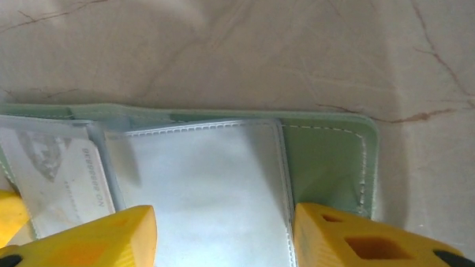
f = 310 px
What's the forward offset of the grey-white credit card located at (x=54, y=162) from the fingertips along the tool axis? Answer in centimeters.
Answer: Estimated 2.9 centimeters.
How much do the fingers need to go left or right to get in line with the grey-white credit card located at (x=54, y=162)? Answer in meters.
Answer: I'd say 0.065 meters to the left.
